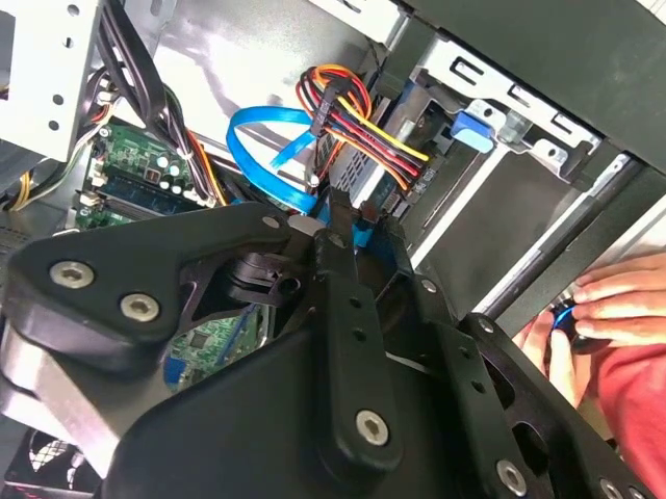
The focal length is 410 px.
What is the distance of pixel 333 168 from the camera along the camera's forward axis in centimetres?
25.1

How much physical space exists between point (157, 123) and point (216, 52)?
0.287ft

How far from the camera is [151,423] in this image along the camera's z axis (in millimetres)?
57

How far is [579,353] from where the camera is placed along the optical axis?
42.1 centimetres

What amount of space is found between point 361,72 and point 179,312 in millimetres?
260

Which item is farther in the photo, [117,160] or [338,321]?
[117,160]

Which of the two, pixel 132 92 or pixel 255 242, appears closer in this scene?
pixel 255 242

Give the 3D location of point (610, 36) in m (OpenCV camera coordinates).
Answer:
(0.091, -0.069, 0.133)

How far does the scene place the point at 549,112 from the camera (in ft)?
0.495

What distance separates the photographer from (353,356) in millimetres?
75

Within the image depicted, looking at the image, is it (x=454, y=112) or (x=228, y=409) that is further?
(x=454, y=112)

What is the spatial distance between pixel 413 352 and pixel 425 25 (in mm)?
102

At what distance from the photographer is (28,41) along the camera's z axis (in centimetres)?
13.0

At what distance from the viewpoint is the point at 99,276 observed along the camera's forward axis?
0.071m

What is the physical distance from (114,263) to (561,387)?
476 millimetres

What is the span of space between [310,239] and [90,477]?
32.5 cm

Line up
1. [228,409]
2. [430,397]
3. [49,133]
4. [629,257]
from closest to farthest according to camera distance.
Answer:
1. [228,409]
2. [430,397]
3. [49,133]
4. [629,257]

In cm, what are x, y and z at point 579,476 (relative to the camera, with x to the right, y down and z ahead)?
(4.8, 4.4, 7.9)

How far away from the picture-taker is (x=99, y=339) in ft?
0.207

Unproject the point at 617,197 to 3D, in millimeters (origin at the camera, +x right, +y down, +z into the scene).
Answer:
(118, -21, 169)

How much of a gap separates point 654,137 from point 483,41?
0.081 meters

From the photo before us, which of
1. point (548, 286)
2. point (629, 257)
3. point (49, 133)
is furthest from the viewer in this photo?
point (629, 257)

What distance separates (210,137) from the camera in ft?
1.039
